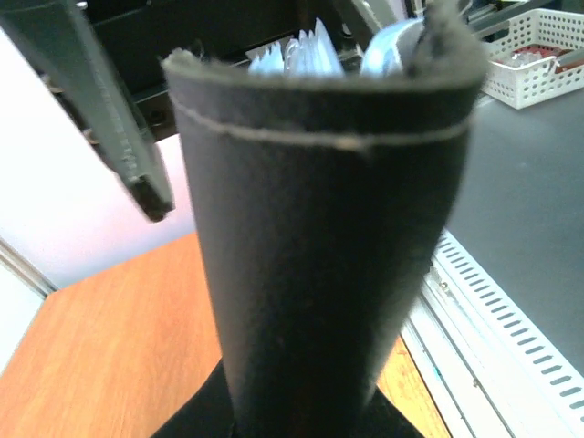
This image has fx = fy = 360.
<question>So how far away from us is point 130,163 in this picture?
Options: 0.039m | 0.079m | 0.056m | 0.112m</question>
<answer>0.079m</answer>
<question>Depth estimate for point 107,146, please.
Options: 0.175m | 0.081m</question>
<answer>0.081m</answer>
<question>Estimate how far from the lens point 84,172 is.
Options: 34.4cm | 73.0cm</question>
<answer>73.0cm</answer>
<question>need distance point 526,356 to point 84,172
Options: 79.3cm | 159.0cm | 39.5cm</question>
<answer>79.3cm</answer>
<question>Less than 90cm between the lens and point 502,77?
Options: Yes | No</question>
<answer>Yes</answer>
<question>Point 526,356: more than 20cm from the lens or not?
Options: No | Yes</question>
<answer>Yes</answer>
